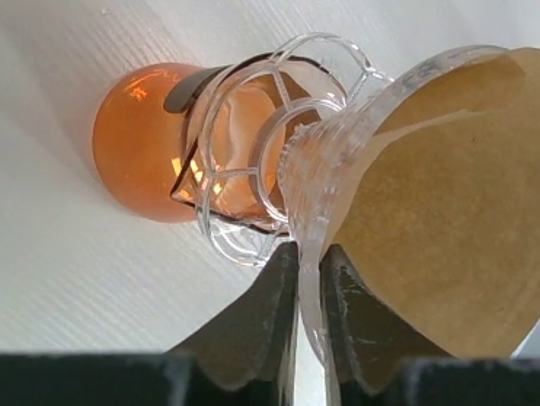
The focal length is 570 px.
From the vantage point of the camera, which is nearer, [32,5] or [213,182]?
[213,182]

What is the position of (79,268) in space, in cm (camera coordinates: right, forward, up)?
(-10.2, 31.6, -3.5)

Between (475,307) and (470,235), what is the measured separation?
0.081 feet

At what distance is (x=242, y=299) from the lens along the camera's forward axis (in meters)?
0.105

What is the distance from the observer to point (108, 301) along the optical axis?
32.5 cm

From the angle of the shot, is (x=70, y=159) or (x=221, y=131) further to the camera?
(x=70, y=159)

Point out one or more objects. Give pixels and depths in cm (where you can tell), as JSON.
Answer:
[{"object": "brown sheet", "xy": [473, 213], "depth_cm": 19.0}, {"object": "clear glass dripper", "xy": [283, 133]}]

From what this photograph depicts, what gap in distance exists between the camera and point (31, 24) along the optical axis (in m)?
0.293

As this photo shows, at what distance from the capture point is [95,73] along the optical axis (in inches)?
12.22

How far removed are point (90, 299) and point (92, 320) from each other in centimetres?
1.2

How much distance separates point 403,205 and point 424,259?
0.020m

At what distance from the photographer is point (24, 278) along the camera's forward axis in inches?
11.92

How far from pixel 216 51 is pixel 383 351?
0.955 ft

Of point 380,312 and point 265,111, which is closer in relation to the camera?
point 380,312

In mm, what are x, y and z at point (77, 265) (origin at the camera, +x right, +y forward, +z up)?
(-103, 315, -33)

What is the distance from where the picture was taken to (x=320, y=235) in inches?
5.16

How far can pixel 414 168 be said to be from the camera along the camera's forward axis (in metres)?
0.190

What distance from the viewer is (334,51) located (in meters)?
0.386
